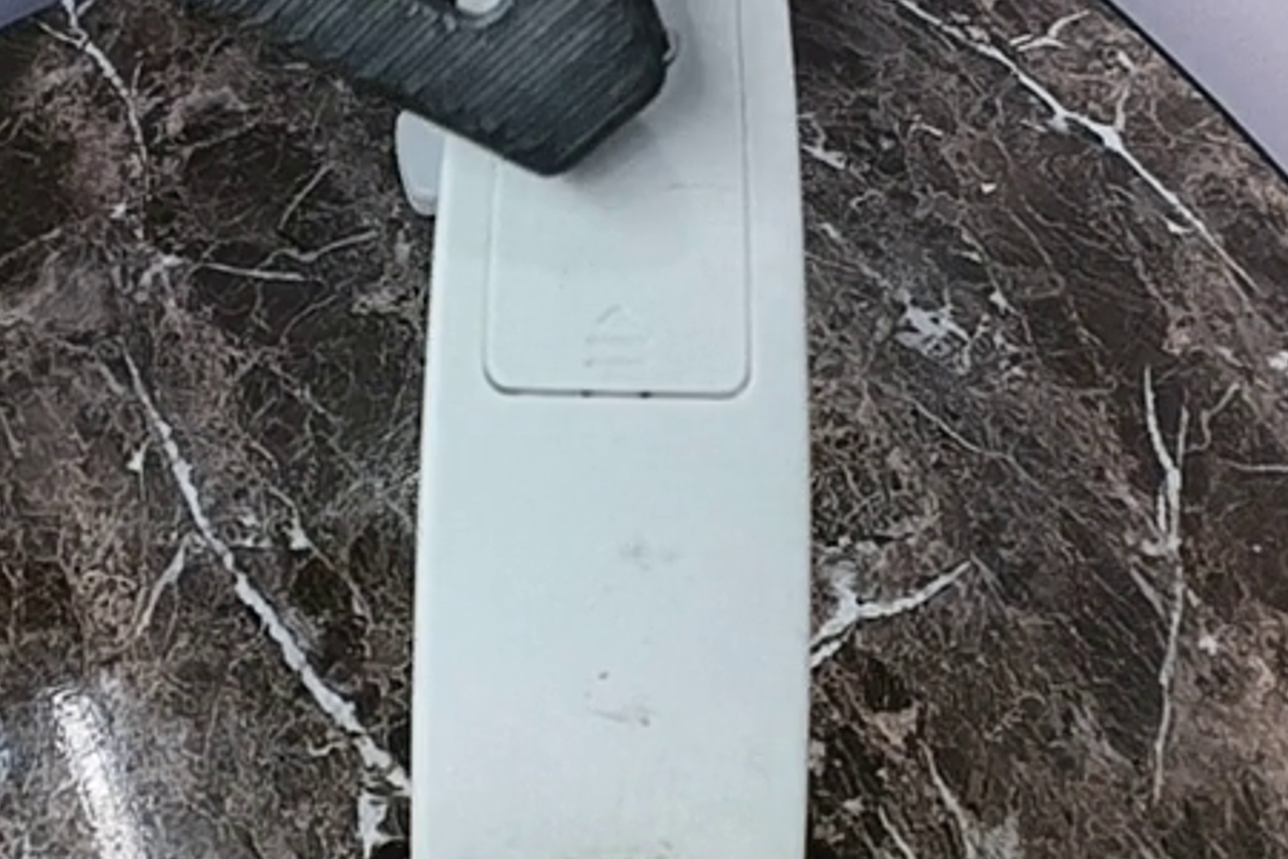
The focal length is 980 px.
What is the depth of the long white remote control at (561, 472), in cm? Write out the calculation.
Actual size ≈ 3.4 cm
Edge pixels: (422, 472), (808, 472)
Size in pixels = 808 − 422 = 386 px
Depth = focal length × actual size ÷ size in pixels = 980 × 3.4 ÷ 386 = 8.6 cm
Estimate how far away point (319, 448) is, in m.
0.33
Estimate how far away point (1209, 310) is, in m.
0.37
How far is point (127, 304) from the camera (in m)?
0.36
